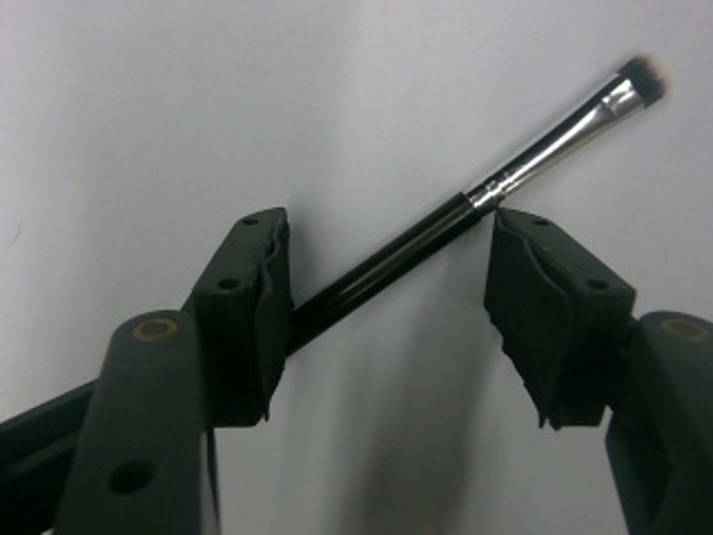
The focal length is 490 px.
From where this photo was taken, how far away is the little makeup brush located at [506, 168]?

0.104 meters

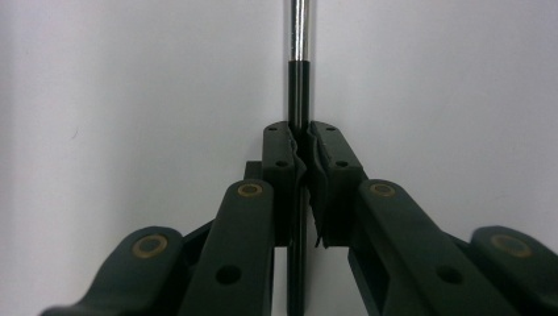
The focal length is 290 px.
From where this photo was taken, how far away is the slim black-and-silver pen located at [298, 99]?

0.103 meters

